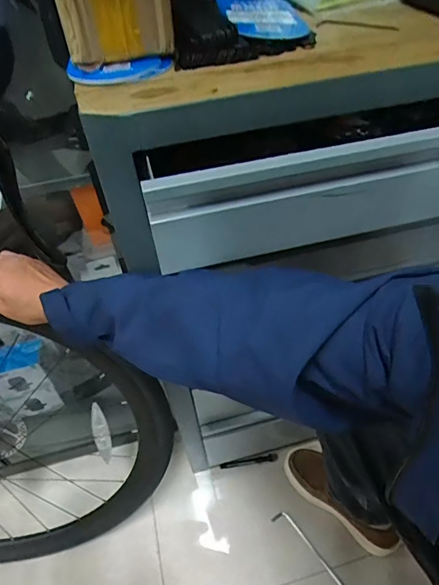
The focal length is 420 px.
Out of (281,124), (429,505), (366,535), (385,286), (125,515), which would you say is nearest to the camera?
(429,505)

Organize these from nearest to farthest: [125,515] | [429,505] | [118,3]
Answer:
1. [429,505]
2. [118,3]
3. [125,515]

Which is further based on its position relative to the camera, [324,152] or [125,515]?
[125,515]

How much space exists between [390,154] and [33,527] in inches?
37.13

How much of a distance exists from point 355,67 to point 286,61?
0.268 ft

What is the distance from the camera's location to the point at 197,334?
0.410 metres

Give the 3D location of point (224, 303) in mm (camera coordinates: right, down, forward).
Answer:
(5, 11, 408)

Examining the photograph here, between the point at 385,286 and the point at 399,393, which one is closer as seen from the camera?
the point at 399,393

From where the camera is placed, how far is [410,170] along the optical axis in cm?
45.7

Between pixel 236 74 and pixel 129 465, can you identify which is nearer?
pixel 236 74

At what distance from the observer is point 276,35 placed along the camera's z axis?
43.4cm

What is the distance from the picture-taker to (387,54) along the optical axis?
0.432 metres

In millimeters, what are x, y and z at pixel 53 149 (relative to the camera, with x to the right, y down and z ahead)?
(-258, -221, 672)

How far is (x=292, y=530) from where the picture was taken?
88.5cm

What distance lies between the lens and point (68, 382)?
1053mm

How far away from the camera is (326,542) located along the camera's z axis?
86.3cm

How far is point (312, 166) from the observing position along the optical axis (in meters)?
0.424

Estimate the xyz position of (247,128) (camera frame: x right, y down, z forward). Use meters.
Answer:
(0.031, -0.177, 0.462)

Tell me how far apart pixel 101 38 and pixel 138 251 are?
22.0 cm

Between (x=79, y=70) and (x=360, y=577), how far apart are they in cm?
95.6

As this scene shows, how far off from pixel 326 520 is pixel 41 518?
1.953ft

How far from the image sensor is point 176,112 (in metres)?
0.423

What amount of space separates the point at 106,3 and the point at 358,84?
0.260 meters
